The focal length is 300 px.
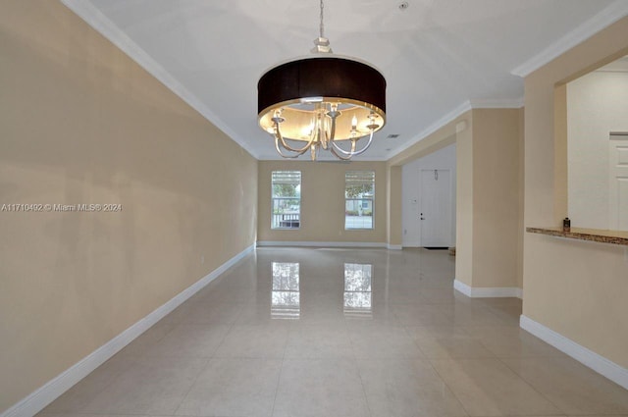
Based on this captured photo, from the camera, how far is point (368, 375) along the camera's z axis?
219cm

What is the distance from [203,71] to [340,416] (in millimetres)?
3300

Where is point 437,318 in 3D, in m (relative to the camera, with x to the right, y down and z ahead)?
(1.38, 1.23, 3.30)

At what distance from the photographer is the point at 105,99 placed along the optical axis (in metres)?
2.35

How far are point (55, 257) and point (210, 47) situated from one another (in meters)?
2.05

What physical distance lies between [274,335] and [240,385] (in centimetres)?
79

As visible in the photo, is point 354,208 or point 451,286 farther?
point 354,208

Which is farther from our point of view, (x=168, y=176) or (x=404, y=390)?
(x=168, y=176)

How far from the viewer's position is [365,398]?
1930mm

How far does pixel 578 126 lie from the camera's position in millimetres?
2789

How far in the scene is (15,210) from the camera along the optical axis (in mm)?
1645

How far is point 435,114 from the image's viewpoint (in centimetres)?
455

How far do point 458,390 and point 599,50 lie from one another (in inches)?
109

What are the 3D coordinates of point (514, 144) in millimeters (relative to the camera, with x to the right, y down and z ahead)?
(2714, -863, 3998)

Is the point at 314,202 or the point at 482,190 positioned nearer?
the point at 482,190

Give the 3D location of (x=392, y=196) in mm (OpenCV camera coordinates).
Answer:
(2206, -333, 8359)

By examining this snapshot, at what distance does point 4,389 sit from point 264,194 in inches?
288

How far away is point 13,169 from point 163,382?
63.9 inches

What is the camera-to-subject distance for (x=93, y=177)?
2225 millimetres

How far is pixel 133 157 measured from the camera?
107 inches

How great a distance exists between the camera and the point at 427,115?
4.61 metres

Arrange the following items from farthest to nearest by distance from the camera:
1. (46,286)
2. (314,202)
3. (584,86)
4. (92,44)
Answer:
(314,202) > (584,86) > (92,44) > (46,286)

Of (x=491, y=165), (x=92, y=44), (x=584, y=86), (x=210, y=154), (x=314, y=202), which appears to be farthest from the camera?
(x=314, y=202)
